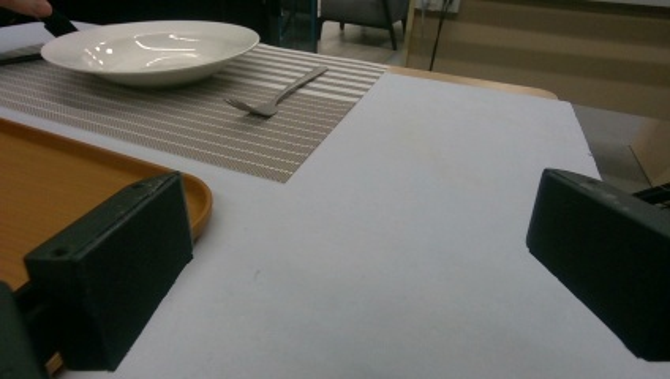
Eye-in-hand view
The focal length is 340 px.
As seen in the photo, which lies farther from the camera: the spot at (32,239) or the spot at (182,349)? the spot at (32,239)
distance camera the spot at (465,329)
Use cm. about 14.7 cm
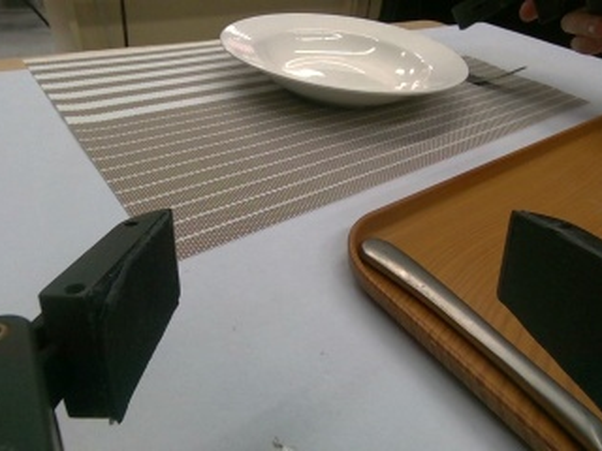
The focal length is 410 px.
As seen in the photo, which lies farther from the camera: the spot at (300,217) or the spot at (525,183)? the spot at (525,183)
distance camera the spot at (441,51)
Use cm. about 38.2 cm
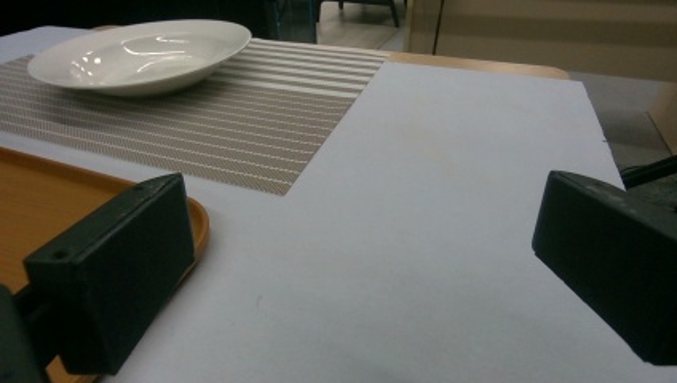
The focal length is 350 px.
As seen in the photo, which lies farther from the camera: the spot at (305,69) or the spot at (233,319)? the spot at (305,69)
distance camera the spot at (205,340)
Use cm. about 15.0 cm
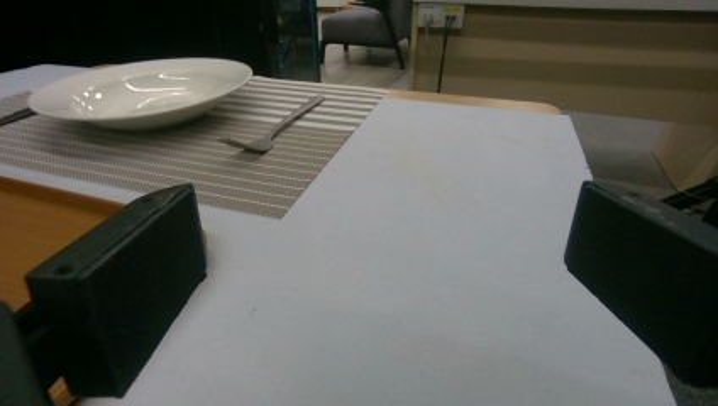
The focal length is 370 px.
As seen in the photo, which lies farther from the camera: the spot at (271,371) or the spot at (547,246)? the spot at (547,246)
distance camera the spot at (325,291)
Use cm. about 19.2 cm
